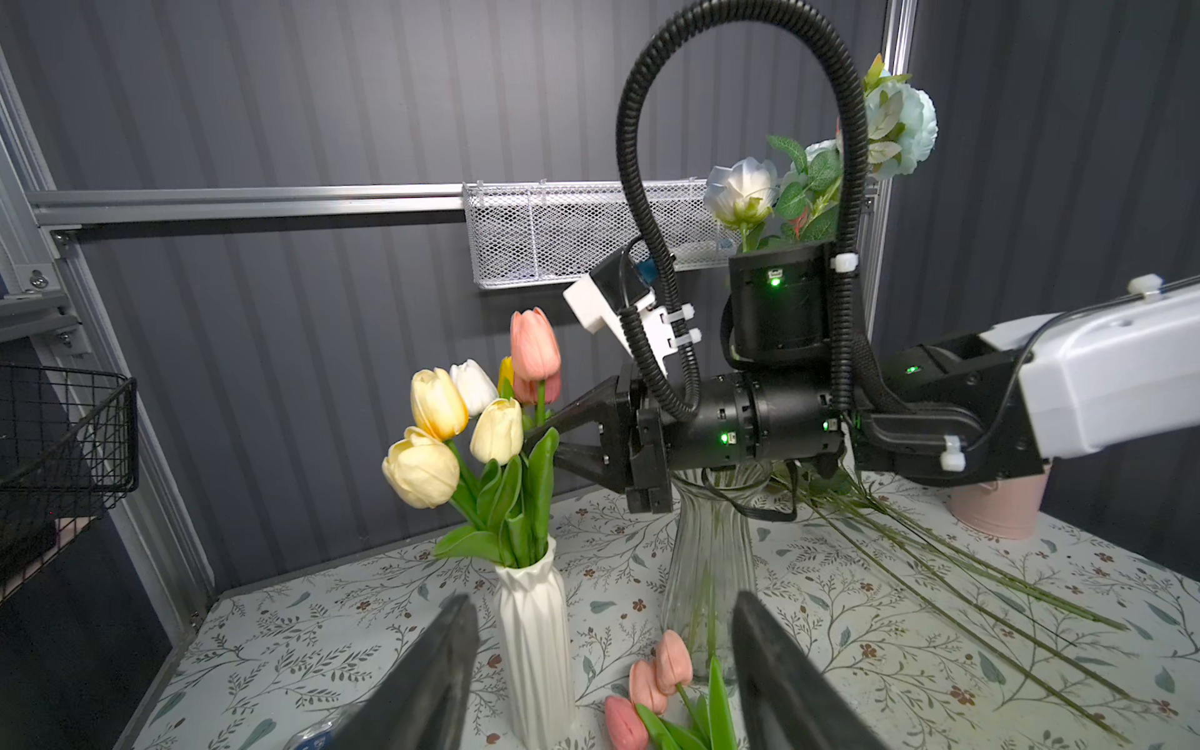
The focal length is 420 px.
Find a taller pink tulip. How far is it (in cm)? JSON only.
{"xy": [535, 345], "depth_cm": 29.7}
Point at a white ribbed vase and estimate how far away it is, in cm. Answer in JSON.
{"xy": [535, 635], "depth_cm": 33.8}
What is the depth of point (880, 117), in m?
0.388
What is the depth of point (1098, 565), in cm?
51.8
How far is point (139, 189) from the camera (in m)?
0.444
